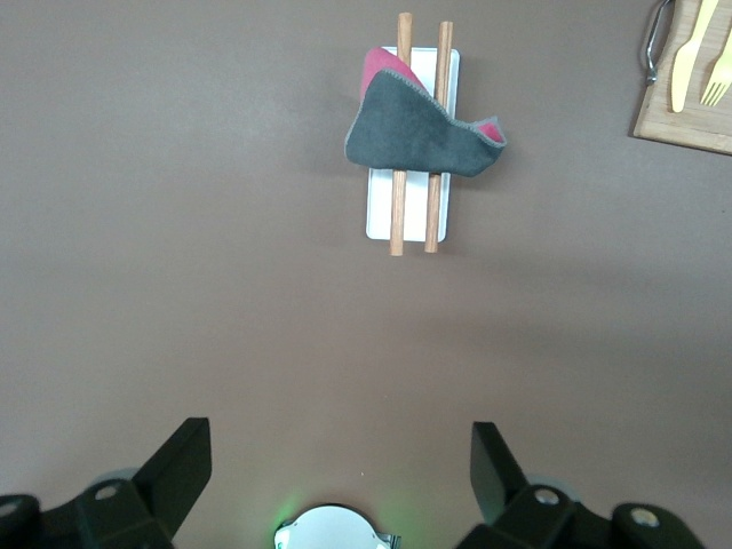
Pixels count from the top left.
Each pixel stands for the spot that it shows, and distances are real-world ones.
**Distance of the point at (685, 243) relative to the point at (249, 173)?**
592 mm.

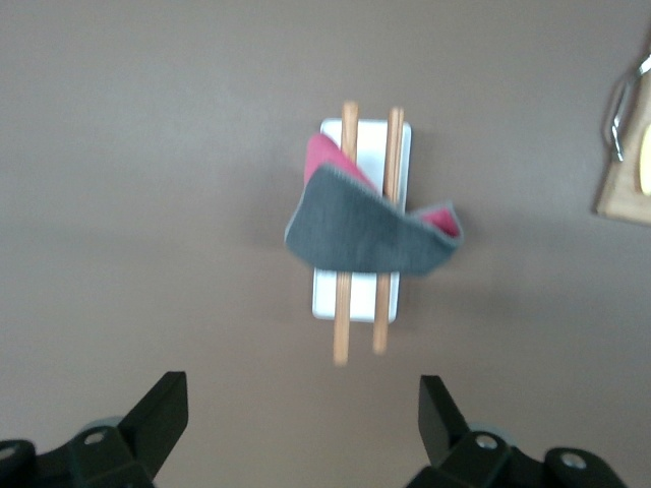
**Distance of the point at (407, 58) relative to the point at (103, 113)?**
373 mm.

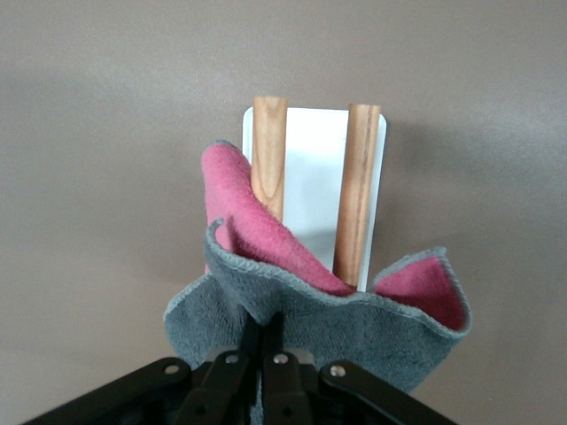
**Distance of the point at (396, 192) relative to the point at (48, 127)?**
289 mm.

